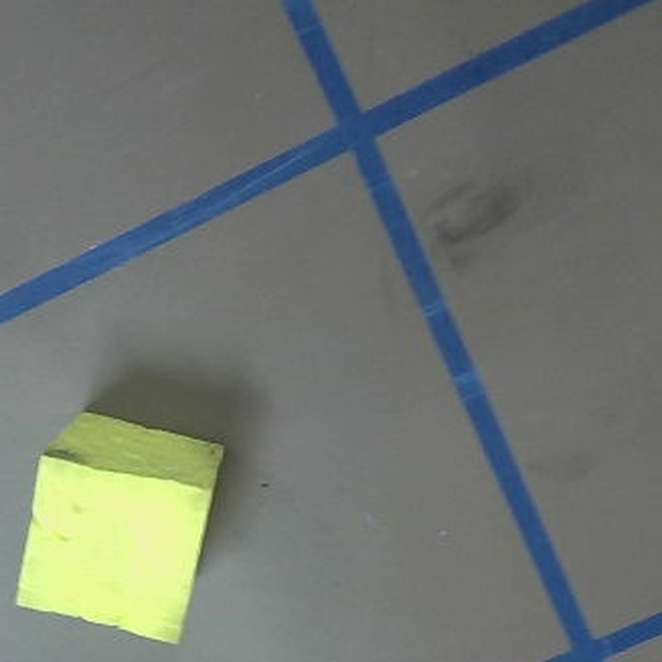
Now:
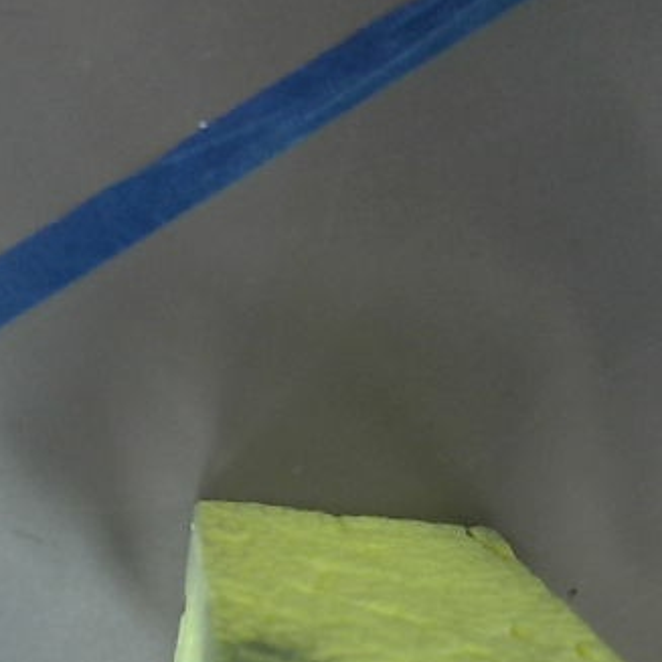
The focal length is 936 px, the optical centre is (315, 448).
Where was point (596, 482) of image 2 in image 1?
[274, 430]
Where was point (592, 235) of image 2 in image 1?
[270, 312]
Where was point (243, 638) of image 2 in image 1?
[58, 449]
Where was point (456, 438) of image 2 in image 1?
[204, 399]
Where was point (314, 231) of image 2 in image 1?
[140, 297]
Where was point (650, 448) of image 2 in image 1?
[302, 417]
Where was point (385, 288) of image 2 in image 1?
[172, 325]
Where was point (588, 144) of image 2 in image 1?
[268, 271]
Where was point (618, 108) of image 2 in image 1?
[282, 256]
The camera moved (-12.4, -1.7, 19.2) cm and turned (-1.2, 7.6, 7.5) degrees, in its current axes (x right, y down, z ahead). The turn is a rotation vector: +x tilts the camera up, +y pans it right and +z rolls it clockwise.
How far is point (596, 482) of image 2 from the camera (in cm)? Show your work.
Match in image 1: (274, 430)
Lens distortion: small
Corrected for the turn = (274, 430) rotated by (1.2, -7.6, -7.5) degrees = (145, 424)
Disparity in x = 145 − 596 = -451 px
Pixels from centre = 145 − 315 = -170 px
Depth = (focal length × move right − pixels from centre × move ahead) / disparity = (936 × (-12.4) − (-170) × 19.2) / (-451) = (-11606.4 − (-3264)) / (-451) = -8342.4 / (-451) = 18.5 cm
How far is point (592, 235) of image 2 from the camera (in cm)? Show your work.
Match in image 1: (270, 312)
Lens distortion: small
Corrected for the turn = (270, 312) rotated by (1.2, -7.6, -7.5) degrees = (125, 305)
Disparity in x = 125 − 592 = -467 px
Pixels from centre = 125 − 315 = -190 px
Depth = (focal length × move right − pixels from centre × move ahead) / disparity = (936 × (-12.4) − (-190) × 19.2) / (-467) = (-11606.4 − (-3648)) / (-467) = -7958.4 / (-467) = 17.0 cm
